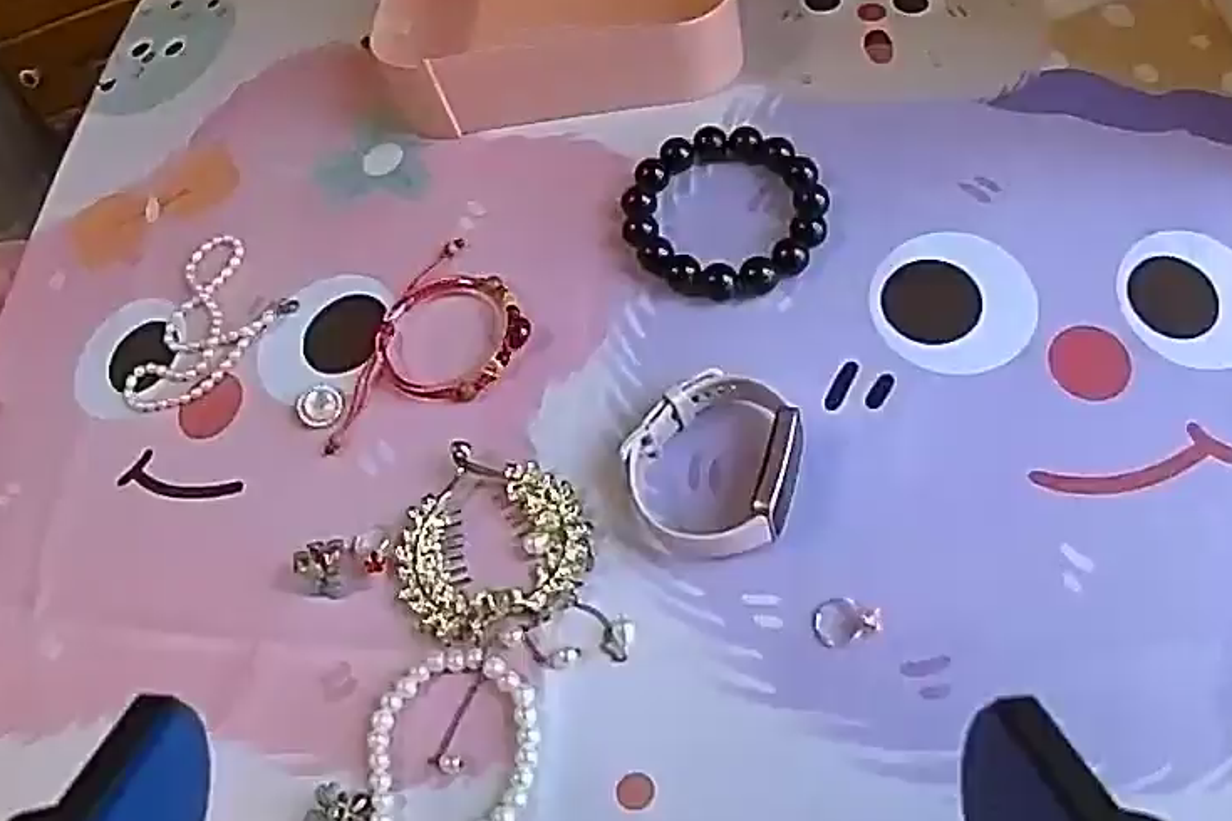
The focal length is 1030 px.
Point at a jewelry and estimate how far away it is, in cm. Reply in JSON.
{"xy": [708, 146], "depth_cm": 43.4}
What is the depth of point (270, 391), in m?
0.435
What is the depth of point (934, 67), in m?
0.442
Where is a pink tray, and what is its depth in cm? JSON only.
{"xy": [595, 4], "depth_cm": 51.2}
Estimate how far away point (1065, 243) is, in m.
0.380
